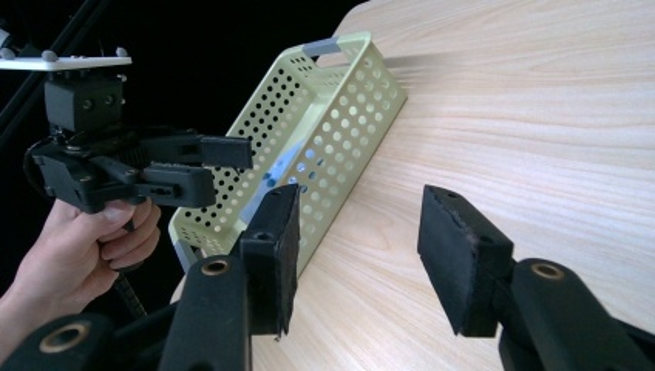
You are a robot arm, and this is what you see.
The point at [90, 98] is nine inches above the table.
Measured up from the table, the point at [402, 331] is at zero inches.
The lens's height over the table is nine inches.
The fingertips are six inches off the table.
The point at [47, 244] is eight inches above the table.
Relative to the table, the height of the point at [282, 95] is two inches.
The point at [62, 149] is nine inches above the table.
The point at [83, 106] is nine inches above the table.
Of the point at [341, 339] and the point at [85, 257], the point at [85, 257] is higher.
